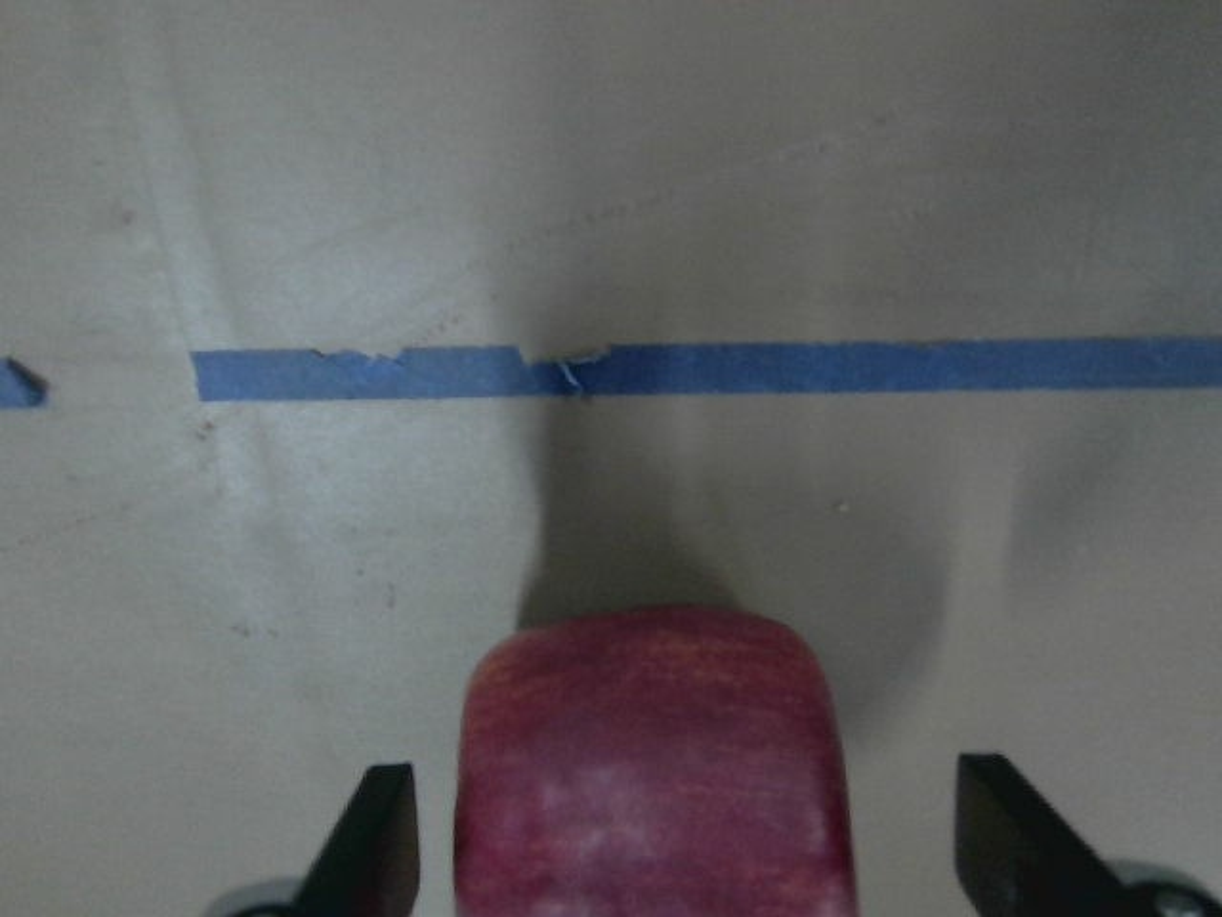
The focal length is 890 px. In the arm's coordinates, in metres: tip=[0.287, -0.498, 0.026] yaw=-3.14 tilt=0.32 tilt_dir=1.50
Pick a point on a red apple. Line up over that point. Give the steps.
Red apple: pixel (652, 768)
Going straight down, the gripper lands at: (680, 778)
Offset right in the picture: about -0.005 m
Offset up in the picture: about 0.017 m
Picture right, in the arm's axes = (cos(yaw), sin(yaw)) = (cos(-3.14), sin(-3.14)) = (-1.000, -0.002)
Picture up, in the arm's axes = (-sin(yaw), cos(yaw)) = (0.002, -1.000)
Move = offset right * picture right + offset up * picture up = -0.005 * (-1.000, -0.002) + 0.017 * (0.002, -1.000) = (0.005, -0.017) m
New position = tip + move = (0.287, -0.498) + (0.005, -0.017) = (0.292, -0.515) m
Distance to move = sqrt(0.005^2 + (-0.017)^2) = 0.018 m
Lined up before the move (within 0.02 m)? 0.018 < 0.02, so yes
